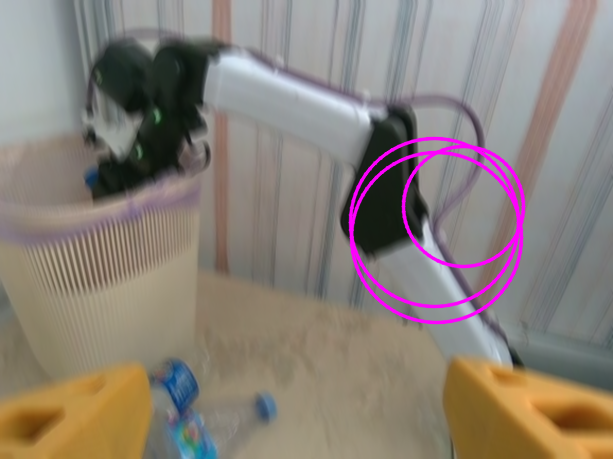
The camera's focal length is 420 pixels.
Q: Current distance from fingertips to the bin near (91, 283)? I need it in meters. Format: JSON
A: {"answer_m": 0.410}
